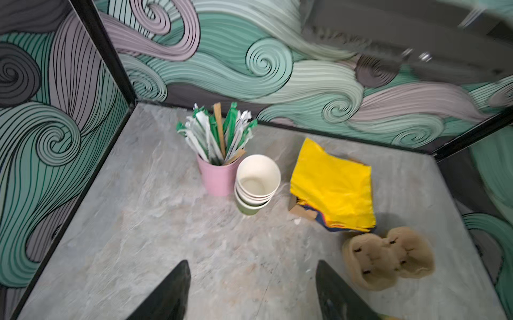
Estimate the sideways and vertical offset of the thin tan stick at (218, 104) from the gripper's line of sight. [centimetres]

left: 7.0 / up: 2.3

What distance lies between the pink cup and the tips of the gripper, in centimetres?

32.0

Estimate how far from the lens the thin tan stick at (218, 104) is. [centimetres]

36.3

